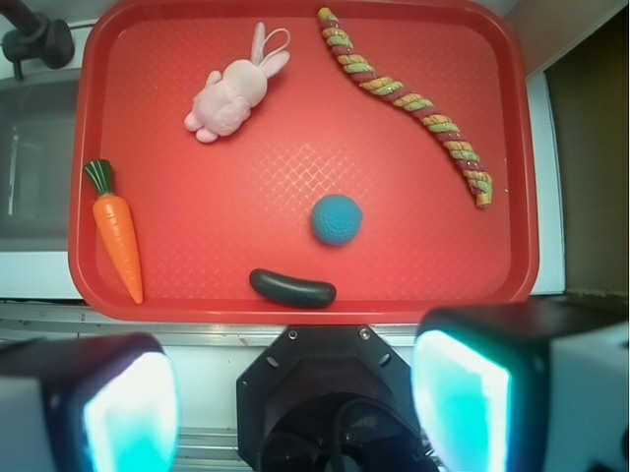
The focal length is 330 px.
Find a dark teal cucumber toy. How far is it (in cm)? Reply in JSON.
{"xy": [292, 288], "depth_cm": 26.1}
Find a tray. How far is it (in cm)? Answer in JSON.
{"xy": [246, 197], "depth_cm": 28.2}
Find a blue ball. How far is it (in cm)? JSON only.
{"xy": [337, 219], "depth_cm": 24.6}
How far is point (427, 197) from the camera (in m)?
0.287
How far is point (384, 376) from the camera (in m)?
0.260
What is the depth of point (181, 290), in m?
0.277
